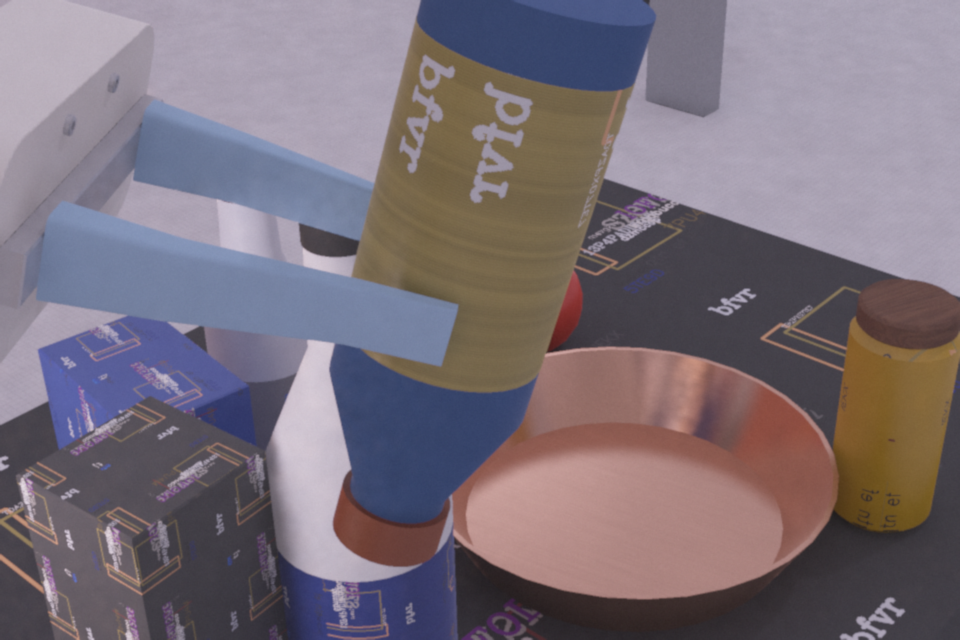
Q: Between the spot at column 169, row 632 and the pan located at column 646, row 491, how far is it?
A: 37.5cm
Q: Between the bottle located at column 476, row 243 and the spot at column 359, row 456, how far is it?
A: 7.2cm
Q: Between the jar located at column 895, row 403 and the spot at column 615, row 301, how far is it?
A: 32.0cm
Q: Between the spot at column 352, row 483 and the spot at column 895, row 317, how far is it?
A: 44.8cm
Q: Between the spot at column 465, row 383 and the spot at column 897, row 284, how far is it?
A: 49.6cm
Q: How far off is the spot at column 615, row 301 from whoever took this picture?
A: 103.2cm
